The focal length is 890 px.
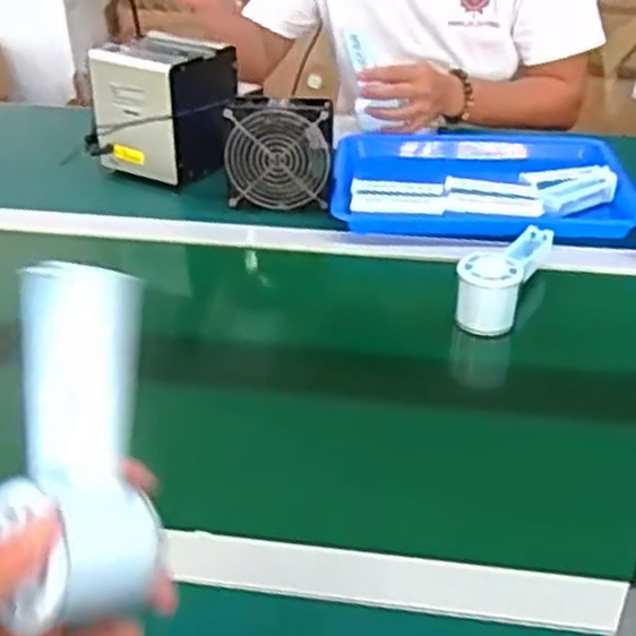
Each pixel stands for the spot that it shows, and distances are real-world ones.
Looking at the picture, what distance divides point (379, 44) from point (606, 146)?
0.427m

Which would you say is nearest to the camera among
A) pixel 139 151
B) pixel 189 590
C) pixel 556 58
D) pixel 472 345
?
pixel 189 590

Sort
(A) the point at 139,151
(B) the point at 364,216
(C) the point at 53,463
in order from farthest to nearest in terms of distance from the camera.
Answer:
(A) the point at 139,151 → (B) the point at 364,216 → (C) the point at 53,463

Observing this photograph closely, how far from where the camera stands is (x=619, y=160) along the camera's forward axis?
1063mm

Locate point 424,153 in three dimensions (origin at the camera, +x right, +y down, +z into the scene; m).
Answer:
(0.142, -0.218, 1.177)

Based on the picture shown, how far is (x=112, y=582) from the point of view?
379 mm

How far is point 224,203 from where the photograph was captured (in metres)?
1.020

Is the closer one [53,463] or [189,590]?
[53,463]

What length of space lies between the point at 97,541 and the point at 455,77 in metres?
0.951

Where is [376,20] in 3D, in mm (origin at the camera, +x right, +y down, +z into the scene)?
(88, -448, 1342)

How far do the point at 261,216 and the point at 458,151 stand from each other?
0.313 metres

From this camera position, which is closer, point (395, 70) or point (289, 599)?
point (289, 599)

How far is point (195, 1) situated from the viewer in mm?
1109

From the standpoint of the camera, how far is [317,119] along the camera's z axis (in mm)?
956

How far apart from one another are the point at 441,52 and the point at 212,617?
3.316 feet

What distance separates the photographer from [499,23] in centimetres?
128.8

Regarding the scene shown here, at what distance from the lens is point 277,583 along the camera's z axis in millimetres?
552

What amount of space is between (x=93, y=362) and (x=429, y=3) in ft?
3.493

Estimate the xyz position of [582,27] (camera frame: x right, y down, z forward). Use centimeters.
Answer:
(37.8, -41.5, 127.1)

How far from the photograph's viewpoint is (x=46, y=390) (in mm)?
387

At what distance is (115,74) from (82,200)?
15.2cm

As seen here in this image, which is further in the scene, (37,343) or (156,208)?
(156,208)

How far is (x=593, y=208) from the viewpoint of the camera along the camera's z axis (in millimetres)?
981
